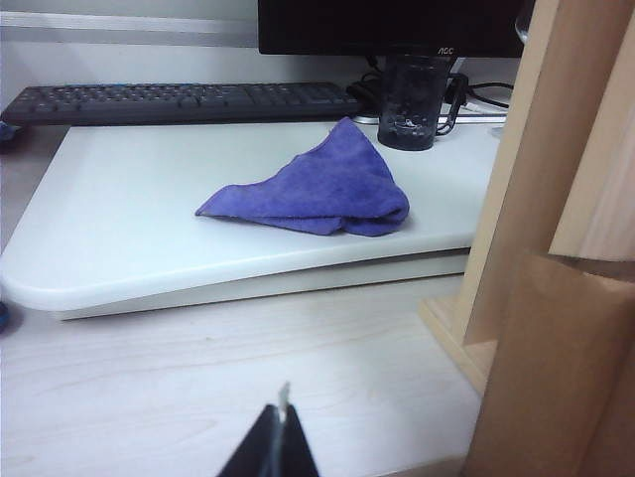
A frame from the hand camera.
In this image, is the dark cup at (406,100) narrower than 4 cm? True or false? false
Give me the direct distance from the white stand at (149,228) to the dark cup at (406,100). approx 32.5 cm
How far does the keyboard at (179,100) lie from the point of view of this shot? Looks like 59.0 cm.
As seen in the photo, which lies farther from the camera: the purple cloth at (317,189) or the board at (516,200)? the purple cloth
